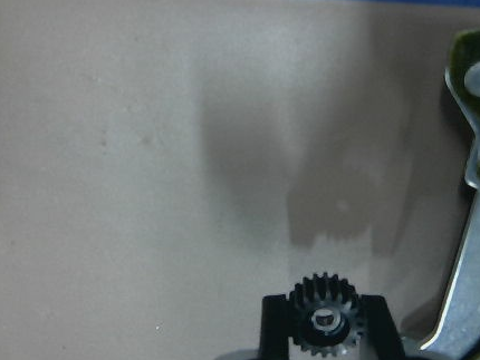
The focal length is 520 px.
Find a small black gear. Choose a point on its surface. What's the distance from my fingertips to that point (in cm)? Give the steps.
Where the fingertips would meet: pixel (323, 327), depth ~ 16.0 cm
Small black gear: pixel (326, 312), depth ~ 14.4 cm
Forward = object depth - fingertip depth = 14.4 - 16.0 = -1.6 cm
Right of the fingertips ~ 0.0 cm
Down from the fingertips ~ -1.0 cm
Total distance = sqrt(forward**2 + right**2 + down**2) = sqrt((-1.6)**2 + 0.0**2 + (-1.0)**2) = 1.9 cm
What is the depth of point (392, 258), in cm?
17.5
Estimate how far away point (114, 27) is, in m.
0.160
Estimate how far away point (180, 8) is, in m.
0.155
